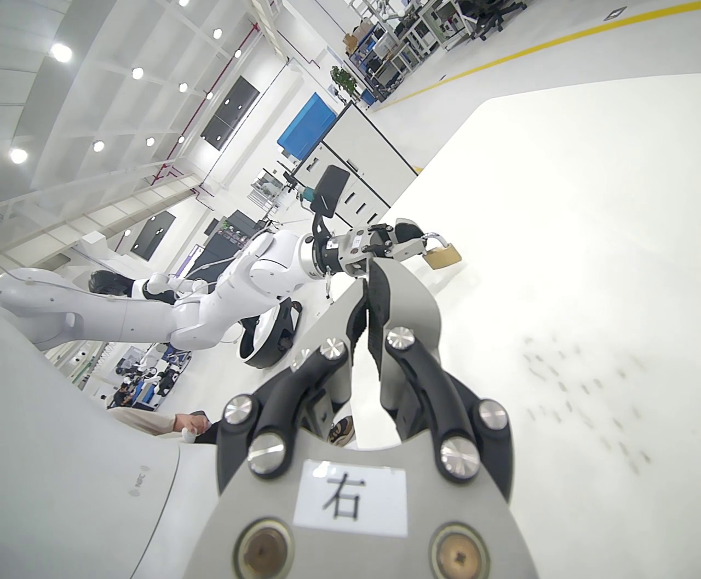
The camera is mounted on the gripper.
what's the real distance the silver shackle at (441, 239) to the surface at (437, 123)
3.13m
Roughly how far is the surface at (416, 67) from the surface at (105, 50) in the actual scene?
4.96m
How much extra depth does the surface at (390, 192) have over the surface at (246, 265)?
1.97m
Under 1.6m from the camera, the surface at (137, 46)? Return a boolean.
False
Of the two, the surface at (105, 50) and the silver shackle at (441, 239), which is closest to the camera?
The silver shackle at (441, 239)
Let me know the depth of the surface at (416, 67).
4.97m
So how far away from us is the surface at (562, 520) in this picture?
0.16m
Find the distance between the surface at (390, 192) and the surface at (562, 520).
2.44m
